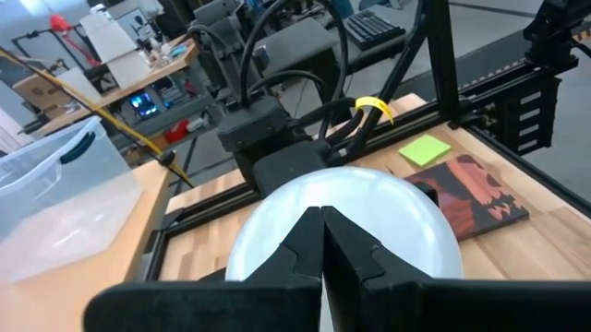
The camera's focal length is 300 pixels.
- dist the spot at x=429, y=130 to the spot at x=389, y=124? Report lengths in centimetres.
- about 8.3 centimetres
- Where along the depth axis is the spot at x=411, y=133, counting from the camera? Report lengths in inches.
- about 24.3 inches
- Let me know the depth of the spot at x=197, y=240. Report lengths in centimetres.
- about 62.8 centimetres
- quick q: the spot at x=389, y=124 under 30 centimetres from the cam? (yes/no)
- no
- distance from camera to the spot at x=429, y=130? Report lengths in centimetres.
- about 61.1 centimetres
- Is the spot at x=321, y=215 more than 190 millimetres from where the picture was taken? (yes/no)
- no
